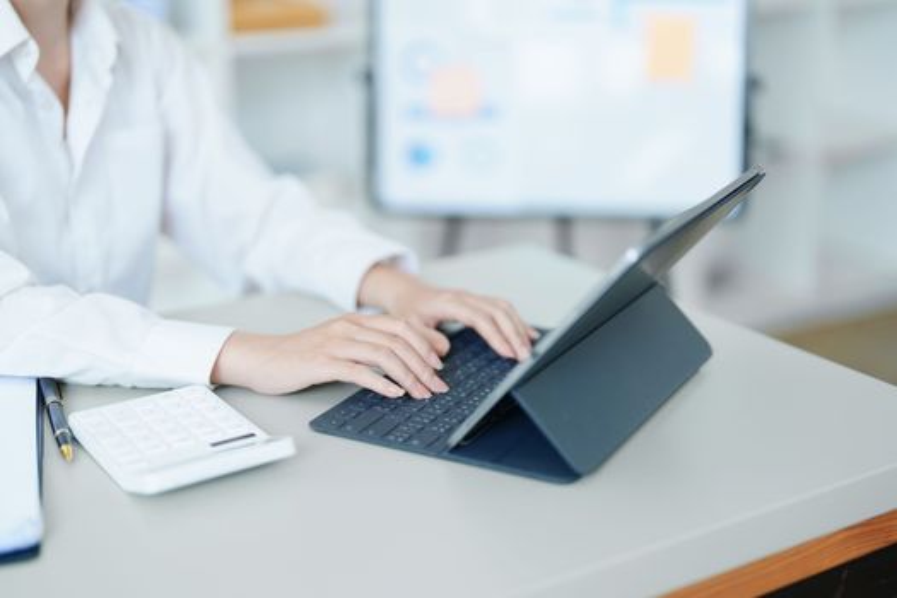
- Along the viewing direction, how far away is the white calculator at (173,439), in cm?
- I'd estimate 151.9 centimeters.
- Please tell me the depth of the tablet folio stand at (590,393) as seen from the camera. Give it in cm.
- I'd say 153.8 centimeters.
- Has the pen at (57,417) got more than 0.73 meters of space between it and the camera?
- yes
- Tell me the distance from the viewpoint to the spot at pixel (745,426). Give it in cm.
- That's 158.3 centimeters.
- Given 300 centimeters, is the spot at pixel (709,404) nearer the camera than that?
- yes
